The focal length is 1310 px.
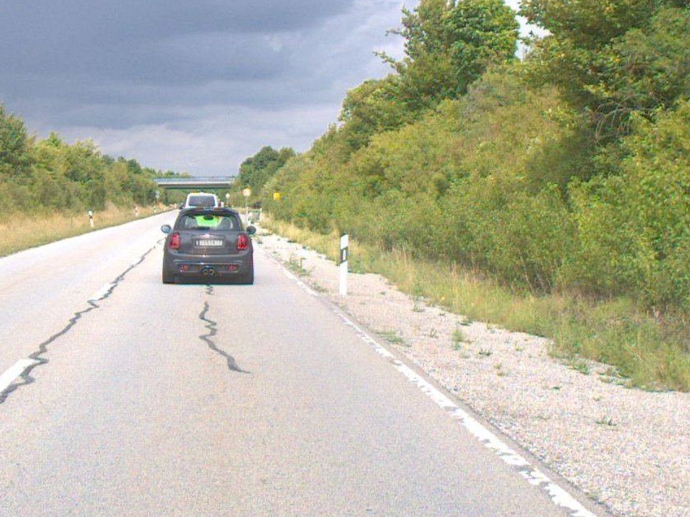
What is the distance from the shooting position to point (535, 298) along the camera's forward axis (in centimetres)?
1945

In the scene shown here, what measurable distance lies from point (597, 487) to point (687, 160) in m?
13.1

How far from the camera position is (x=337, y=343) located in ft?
48.0

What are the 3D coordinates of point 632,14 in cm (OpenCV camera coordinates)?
(517, -423, 2404)

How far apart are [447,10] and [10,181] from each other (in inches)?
1181

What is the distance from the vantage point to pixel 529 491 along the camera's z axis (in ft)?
23.5

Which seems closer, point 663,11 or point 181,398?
point 181,398

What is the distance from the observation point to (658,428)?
1017 cm

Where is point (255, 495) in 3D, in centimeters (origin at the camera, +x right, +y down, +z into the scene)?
(-48, 120, 701)

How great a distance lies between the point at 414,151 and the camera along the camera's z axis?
146 ft

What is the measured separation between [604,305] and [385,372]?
23.6 ft

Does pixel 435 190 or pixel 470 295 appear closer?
pixel 470 295

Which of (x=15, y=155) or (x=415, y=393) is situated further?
(x=15, y=155)

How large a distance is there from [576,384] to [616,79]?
42.0ft

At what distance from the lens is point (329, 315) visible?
59.5 ft

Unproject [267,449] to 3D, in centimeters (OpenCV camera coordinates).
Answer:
(-49, 115, 831)

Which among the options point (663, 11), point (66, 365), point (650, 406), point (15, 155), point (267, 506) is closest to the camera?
point (267, 506)

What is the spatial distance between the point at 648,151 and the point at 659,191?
2.48 meters

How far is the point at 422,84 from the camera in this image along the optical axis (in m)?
58.6

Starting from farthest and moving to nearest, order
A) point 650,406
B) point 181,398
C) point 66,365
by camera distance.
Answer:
point 66,365 > point 650,406 > point 181,398

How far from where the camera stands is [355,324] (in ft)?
55.3

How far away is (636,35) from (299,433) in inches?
602

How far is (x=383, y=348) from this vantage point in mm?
14059
